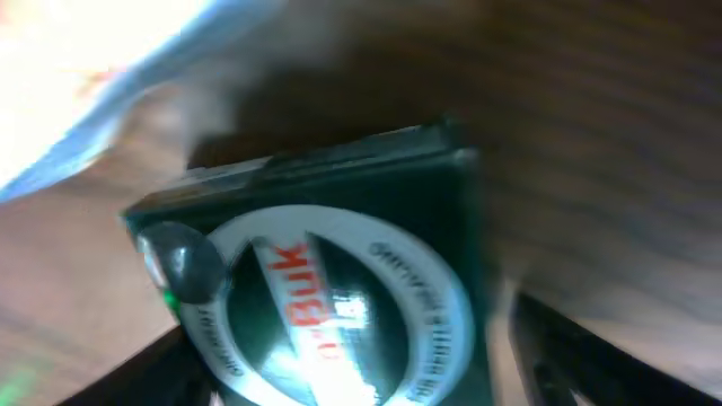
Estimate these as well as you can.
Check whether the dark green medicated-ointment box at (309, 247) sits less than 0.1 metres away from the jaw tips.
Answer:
Yes
